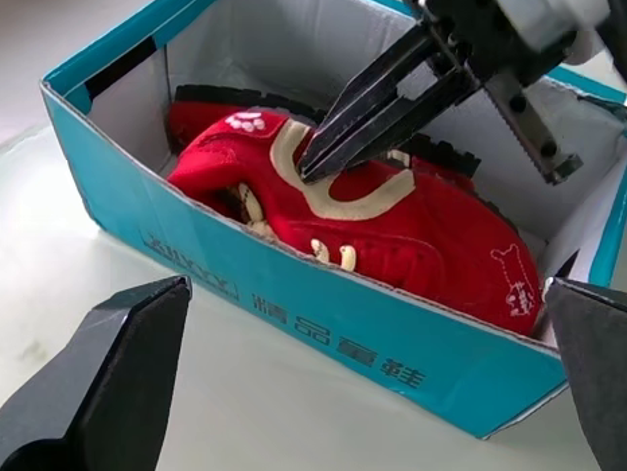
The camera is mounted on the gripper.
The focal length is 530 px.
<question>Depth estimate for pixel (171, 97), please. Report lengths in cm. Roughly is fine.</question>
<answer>26 cm</answer>
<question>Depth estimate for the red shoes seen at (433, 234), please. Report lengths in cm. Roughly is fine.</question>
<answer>22 cm</answer>
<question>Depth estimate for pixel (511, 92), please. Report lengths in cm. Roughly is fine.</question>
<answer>17 cm</answer>
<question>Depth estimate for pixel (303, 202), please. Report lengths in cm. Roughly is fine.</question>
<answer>21 cm</answer>
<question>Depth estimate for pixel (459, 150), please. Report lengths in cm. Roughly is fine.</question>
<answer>26 cm</answer>
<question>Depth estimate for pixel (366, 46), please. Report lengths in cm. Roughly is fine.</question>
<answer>26 cm</answer>
